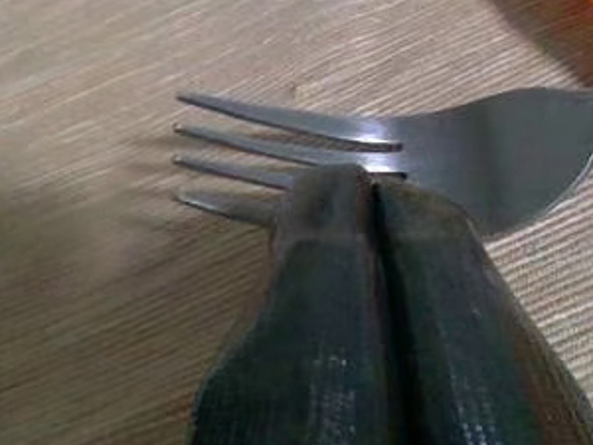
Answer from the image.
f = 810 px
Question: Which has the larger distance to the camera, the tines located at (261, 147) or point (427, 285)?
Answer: the tines located at (261, 147)

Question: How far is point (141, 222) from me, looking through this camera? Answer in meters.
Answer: 0.146 m

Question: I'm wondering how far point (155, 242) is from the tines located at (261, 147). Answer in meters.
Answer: 0.026 m

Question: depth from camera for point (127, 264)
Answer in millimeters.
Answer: 143 mm

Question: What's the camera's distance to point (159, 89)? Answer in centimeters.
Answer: 16.3 cm

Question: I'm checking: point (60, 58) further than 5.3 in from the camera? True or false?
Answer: true

